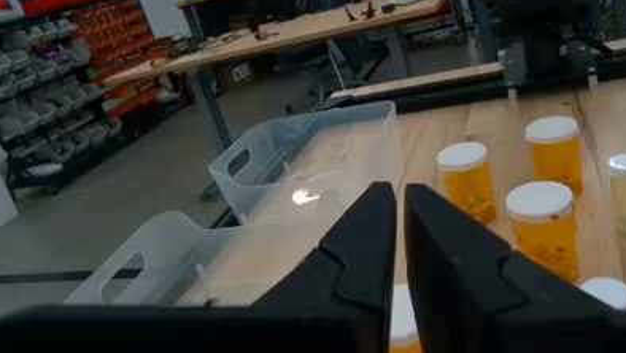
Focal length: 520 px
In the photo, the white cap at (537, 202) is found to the right of the gripper.
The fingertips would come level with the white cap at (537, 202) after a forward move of 8.8 in.
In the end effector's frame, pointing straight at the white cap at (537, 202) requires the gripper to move down.
